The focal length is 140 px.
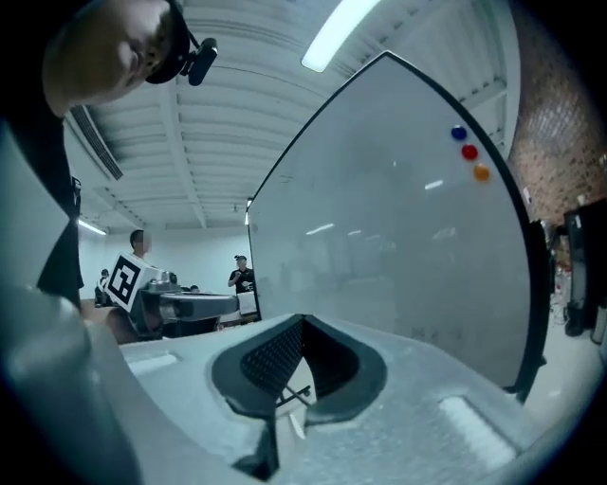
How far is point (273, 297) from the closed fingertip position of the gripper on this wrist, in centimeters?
68.3

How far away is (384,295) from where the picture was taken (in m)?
0.284

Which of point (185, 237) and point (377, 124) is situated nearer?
point (377, 124)

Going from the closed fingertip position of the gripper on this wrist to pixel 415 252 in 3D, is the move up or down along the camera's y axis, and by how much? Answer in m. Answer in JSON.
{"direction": "up", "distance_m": 0.034}

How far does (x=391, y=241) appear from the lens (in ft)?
0.898

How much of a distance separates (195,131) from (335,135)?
1.918 metres

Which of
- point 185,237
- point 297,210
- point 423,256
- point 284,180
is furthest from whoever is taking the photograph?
point 185,237

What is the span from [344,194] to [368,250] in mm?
160

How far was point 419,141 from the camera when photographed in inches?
8.07

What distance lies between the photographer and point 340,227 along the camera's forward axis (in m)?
0.379

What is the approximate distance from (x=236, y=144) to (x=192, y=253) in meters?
3.069

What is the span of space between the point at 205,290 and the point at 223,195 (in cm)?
240.6

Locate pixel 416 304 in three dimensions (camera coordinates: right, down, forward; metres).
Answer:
(0.221, 0.123, 0.227)

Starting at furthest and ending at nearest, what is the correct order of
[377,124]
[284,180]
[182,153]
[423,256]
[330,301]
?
[182,153]
[284,180]
[330,301]
[377,124]
[423,256]

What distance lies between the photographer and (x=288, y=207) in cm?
58.1

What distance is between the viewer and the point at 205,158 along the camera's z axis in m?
1.665

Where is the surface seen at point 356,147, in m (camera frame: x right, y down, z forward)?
(0.135, -0.250, 0.324)

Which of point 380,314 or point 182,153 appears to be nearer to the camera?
point 380,314

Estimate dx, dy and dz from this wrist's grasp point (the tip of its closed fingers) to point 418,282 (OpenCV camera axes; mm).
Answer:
(226, 25, 122)

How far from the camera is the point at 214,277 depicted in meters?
3.331

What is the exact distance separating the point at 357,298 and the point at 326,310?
12.6 centimetres

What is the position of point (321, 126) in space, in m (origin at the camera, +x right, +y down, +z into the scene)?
(0.060, -0.401, 0.415)

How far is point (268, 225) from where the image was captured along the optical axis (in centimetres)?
73.6

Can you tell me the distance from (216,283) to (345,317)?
3.887 m

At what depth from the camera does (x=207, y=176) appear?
2033mm

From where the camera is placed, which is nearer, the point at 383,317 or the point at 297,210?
the point at 383,317

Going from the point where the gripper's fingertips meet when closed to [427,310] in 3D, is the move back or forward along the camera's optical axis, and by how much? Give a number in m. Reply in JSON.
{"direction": "forward", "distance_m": 0.104}
